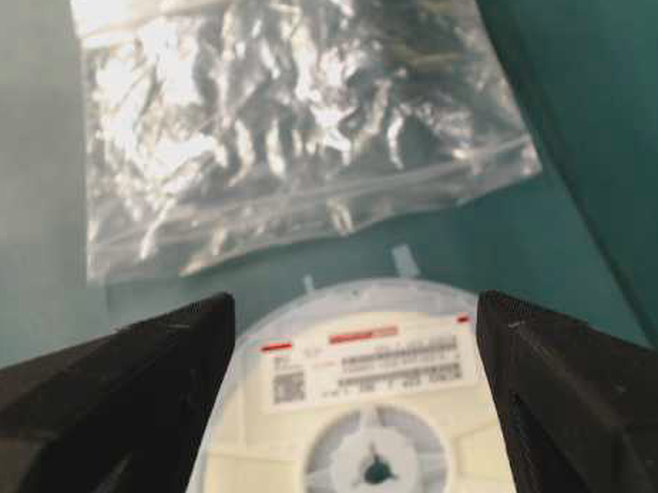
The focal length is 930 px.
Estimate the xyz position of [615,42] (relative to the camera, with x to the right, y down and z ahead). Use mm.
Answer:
(143, -102, 461)

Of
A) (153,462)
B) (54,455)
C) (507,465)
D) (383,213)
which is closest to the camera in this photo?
(54,455)

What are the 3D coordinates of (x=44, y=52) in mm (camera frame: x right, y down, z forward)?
(-155, -106, 515)

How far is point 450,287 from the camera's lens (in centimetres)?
39.4

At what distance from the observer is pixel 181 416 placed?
0.13 metres

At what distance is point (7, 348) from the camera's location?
0.42 metres

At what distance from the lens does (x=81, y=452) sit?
0.325 ft

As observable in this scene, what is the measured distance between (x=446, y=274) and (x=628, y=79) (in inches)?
5.30

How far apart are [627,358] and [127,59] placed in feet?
1.42

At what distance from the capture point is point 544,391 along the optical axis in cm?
11.4

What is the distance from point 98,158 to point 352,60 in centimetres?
13.7

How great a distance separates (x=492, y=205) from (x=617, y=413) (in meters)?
0.35

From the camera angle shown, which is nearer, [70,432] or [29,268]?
[70,432]

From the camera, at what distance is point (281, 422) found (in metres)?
0.37

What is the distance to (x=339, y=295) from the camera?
402mm

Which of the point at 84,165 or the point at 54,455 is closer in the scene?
the point at 54,455

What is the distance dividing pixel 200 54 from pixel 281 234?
0.390 feet

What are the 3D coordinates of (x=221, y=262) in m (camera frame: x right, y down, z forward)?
(-0.049, 0.008, 0.428)

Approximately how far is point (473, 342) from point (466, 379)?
0.65 inches

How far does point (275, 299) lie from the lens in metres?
0.41

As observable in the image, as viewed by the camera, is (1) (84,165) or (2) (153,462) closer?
(2) (153,462)

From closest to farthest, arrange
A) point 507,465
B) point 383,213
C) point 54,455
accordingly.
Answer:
point 54,455
point 507,465
point 383,213

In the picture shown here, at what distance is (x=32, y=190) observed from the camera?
46.7 centimetres
